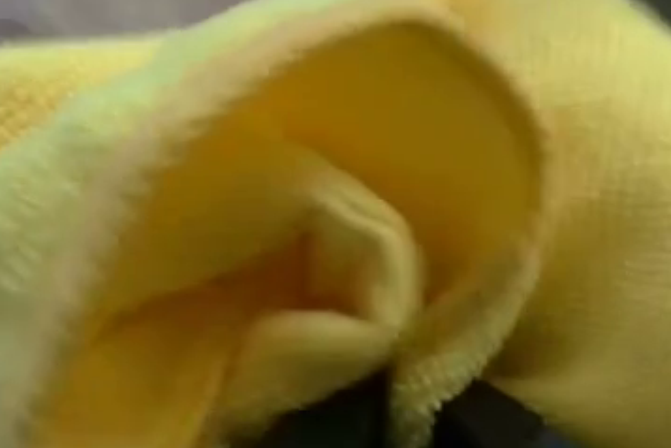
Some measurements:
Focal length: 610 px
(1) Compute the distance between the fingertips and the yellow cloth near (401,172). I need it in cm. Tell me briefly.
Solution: Roughly 4.0 centimeters.
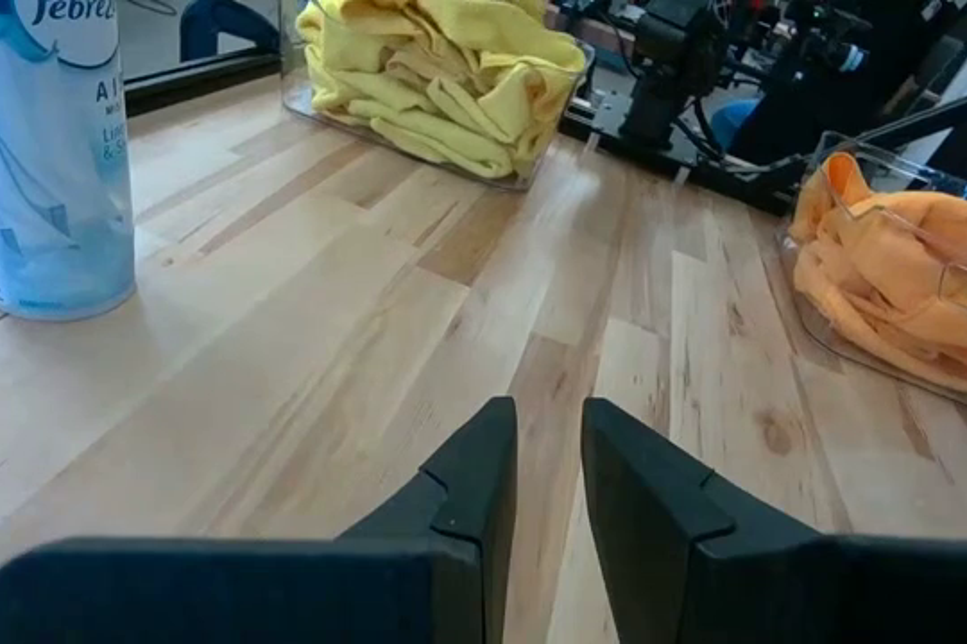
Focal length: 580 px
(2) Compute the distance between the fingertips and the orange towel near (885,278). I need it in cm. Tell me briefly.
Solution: Roughly 40.6 centimeters.
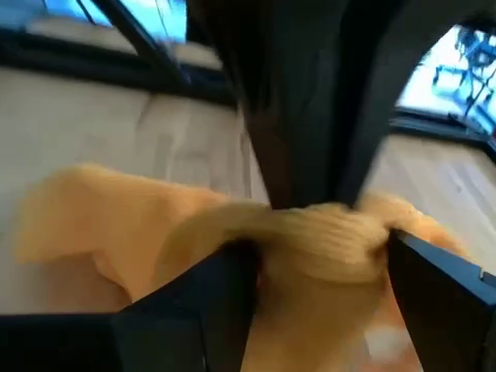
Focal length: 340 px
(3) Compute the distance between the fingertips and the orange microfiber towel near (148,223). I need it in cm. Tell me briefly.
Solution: Roughly 13.3 centimeters.
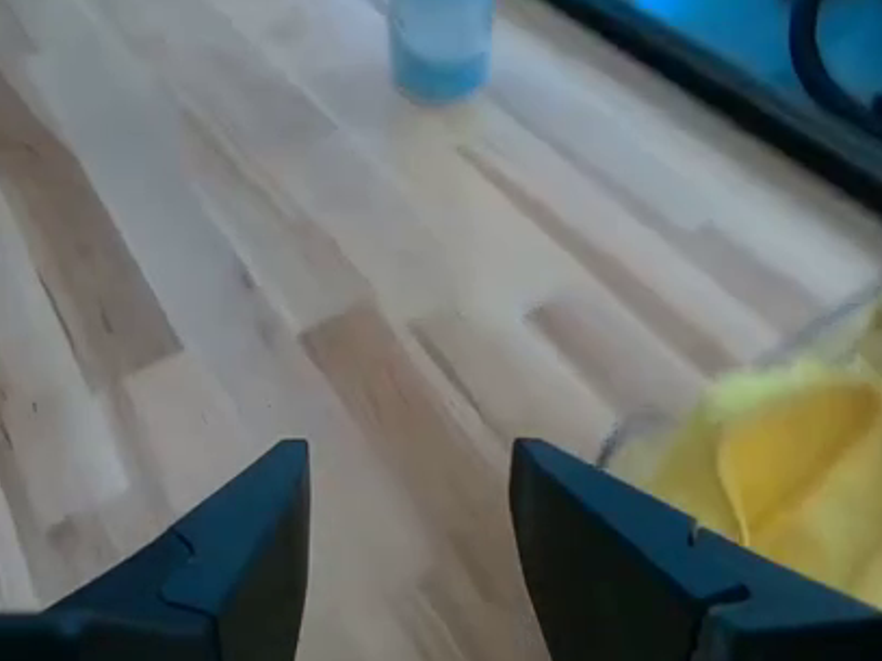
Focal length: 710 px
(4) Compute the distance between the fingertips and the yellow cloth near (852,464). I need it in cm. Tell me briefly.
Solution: Roughly 12.6 centimeters.
